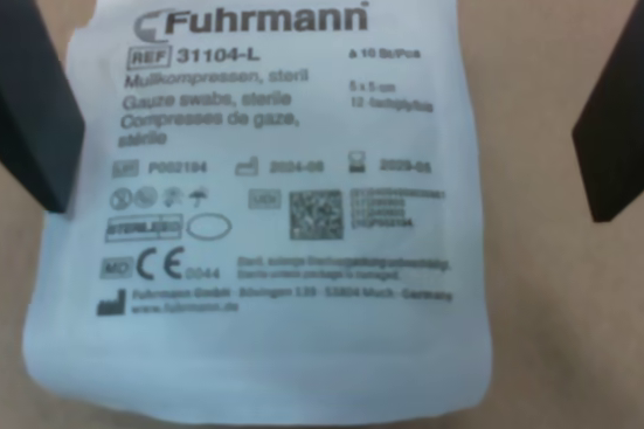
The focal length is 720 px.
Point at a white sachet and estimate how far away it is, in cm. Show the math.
Position in the image: (261, 180)
Edges: (73, 199), (479, 172)
Apparent size = sqrt((479 - 73)^2 + (199 - 172)^2) = 407 px
Actual size: about 6.8 cm
Depth = focal length * actual size / apparent size = 720 * 6.8 / 407 = 12.0 cm
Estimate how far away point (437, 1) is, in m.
0.135
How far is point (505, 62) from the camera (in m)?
0.163
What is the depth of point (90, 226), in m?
0.118
